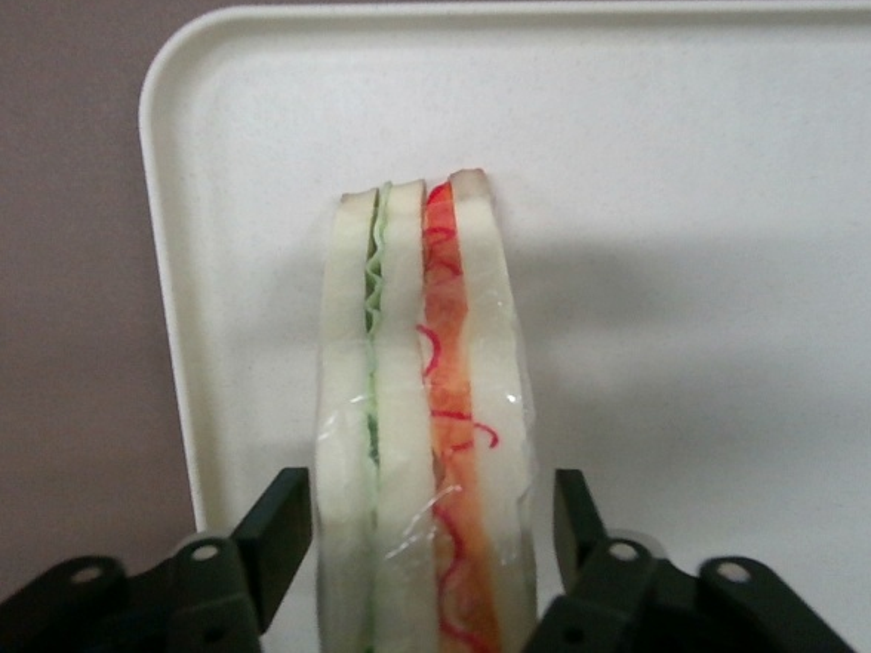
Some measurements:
Shift needed to aim at the tray located at (711, 135), excluding any forward motion? Answer in centimetres. No need to be exact.
=> right by 9, up by 10
How much approach distance remains between the fingertips and the tray located at (711, 135)? Answer in centimetres. No need to be exact. Leave out the unit.
=> 4
Current distance from fingertips to the sandwich located at (422, 431)? Answer in centimetres. No need to be exact. Leave out the unit.
=> 5
